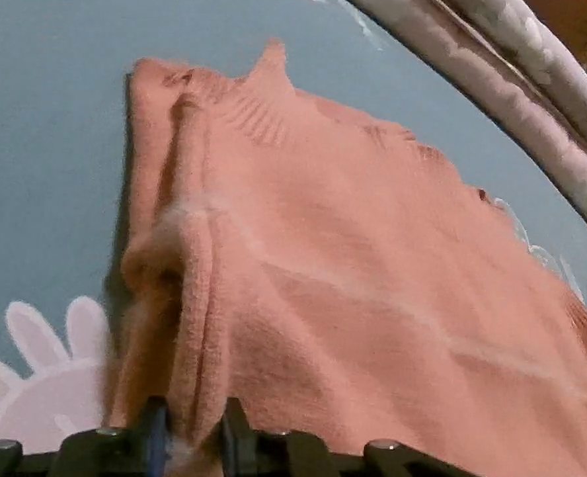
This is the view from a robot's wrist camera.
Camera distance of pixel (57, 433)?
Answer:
Approximately 5.5 inches.
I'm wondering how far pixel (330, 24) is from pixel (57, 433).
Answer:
Approximately 20.7 inches.
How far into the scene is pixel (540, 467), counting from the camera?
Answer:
Approximately 10.4 inches.
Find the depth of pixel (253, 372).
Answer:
Approximately 6.1 inches.
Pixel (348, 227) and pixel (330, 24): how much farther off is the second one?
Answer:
Approximately 12.0 inches.
